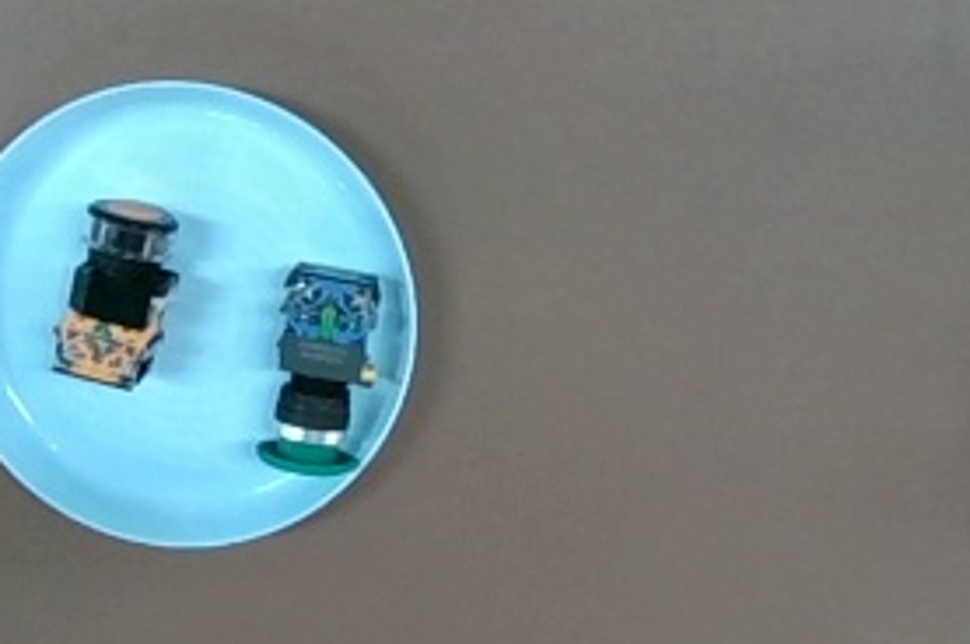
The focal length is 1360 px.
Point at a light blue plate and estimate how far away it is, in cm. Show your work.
Pixel: (187, 488)
Opposite edges: (180, 82), (180, 547)
Size in pixels = 547 - 82 = 465 px
Physical size ≈ 18.4 cm
Depth = focal length × physical size / size in pixels = 1360 × 18.4 / 465 = 53.8 cm
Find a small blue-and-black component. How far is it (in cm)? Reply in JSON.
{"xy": [320, 365], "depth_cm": 51.2}
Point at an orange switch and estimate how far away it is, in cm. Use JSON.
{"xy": [113, 302], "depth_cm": 51.0}
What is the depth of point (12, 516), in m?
0.560
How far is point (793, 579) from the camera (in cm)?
55.7
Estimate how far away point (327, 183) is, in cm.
52.7
